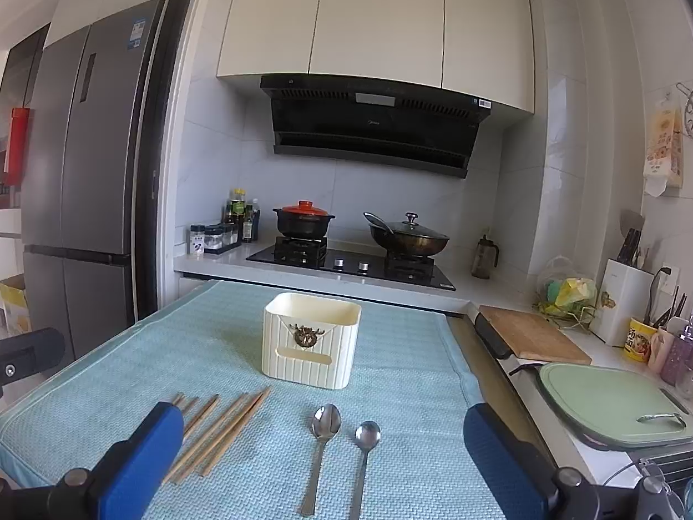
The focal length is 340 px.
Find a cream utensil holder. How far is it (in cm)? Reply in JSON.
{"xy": [310, 333], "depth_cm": 56.0}
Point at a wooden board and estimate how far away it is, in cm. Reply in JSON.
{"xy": [529, 333], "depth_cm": 72.5}
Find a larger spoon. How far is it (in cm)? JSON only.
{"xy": [325, 421], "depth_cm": 47.2}
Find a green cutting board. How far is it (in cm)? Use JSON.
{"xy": [603, 400], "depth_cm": 44.1}
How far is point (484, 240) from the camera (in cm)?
138.0
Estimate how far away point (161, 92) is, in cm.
89.6
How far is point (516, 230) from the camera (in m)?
1.166
